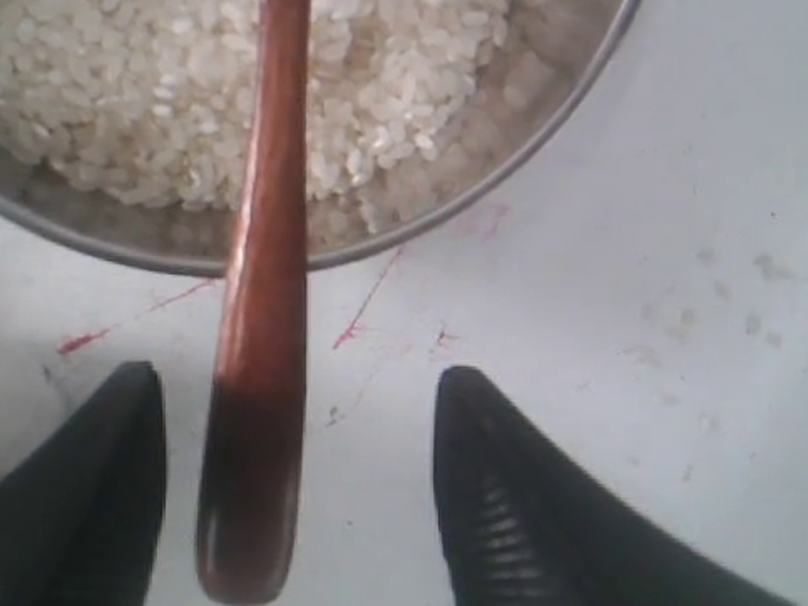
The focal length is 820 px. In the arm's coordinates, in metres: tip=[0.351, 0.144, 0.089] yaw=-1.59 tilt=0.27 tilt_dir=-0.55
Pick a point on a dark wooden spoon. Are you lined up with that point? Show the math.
Dark wooden spoon: at (248, 499)
Going straight down, the gripper lands at: (297, 459)
Gap right in the image ≈ -0.007 m
Gap up in the image ≈ -0.005 m
Image right, in the arm's axes = (cos(yaw), sin(yaw)) = (cos(-1.59), sin(-1.59)) = (-0.019, -1.000)
Image up, in the arm's axes = (-sin(yaw), cos(yaw)) = (1.000, -0.019)
Move = gap right * image right + gap up * image up = -0.007 * (-0.019, -1.000) + (-0.005) * (1.000, -0.019) = (-0.005, 0.007) m
Goal = tip + move = (0.351, 0.144) + (-0.005, 0.007) = (0.346, 0.151) m
Distance to move = sqrt((-0.005)^2 + 0.007^2) = 0.009 m
Lined up (within 0.02 m)? 0.009 < 0.02, so yes
